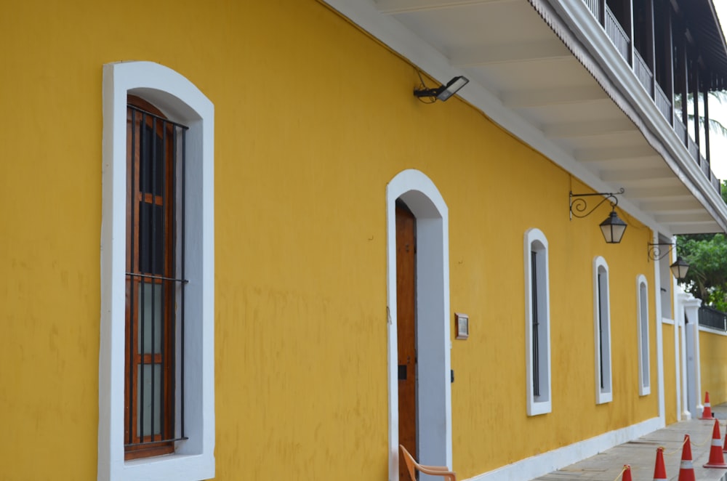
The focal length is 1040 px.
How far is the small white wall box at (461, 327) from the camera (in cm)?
1001.6
